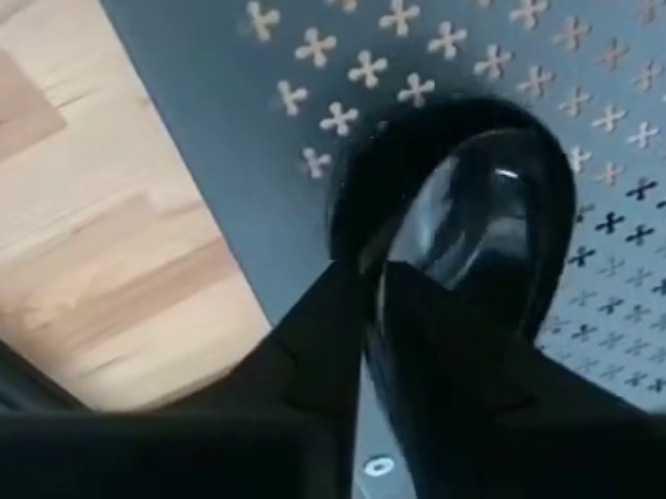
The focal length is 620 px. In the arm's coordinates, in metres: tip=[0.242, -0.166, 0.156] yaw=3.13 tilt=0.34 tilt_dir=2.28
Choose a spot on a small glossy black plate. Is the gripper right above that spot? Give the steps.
Small glossy black plate: pixel (465, 217)
Spot straight below the gripper: (349, 223)
Offset right in the picture ≈ 0.025 m
Offset up in the picture ≈ -0.001 m
Picture right, in the arm's axes = (cos(yaw), sin(yaw)) = (cos(3.13), sin(3.13)) = (-1.000, 0.012)
Picture up, in the arm's axes = (-sin(yaw), cos(yaw)) = (-0.012, -1.000)
Move = offset right × picture right + offset up × picture up = 0.025 × (-1.000, 0.012) + (-0.001) × (-0.012, -1.000) = (-0.025, 0.001) m
New position = tip + move = (0.242, -0.166) + (-0.025, 0.001) = (0.217, -0.165) m
Distance to move = √((-0.025)² + 0.001²) = 0.025 m
Lined up (within 0.02 m)? 0.025 ≥ 0.02, so no
